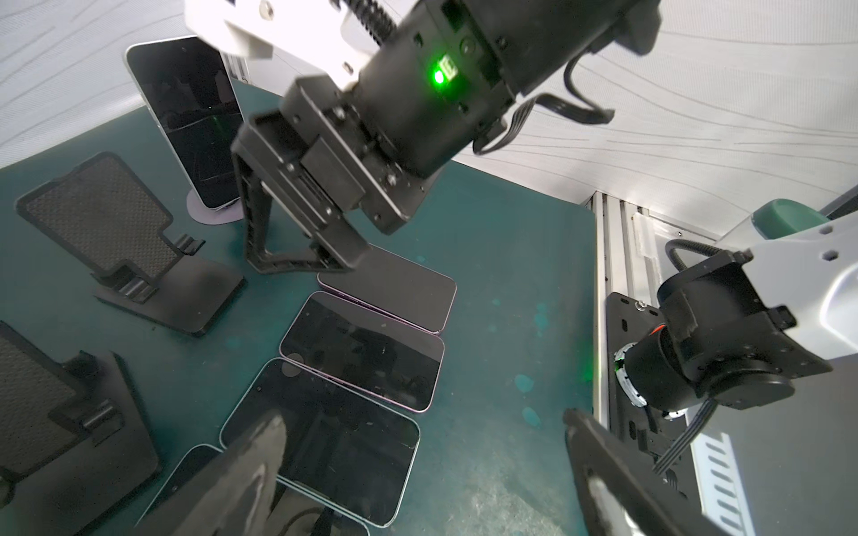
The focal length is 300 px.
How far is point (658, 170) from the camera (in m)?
0.457
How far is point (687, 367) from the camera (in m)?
0.221
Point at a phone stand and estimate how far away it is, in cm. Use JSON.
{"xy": [96, 211], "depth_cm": 22.3}
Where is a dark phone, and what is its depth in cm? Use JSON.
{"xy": [364, 349], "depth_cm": 29.0}
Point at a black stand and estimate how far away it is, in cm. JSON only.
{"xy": [73, 490], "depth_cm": 20.1}
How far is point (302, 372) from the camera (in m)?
0.268
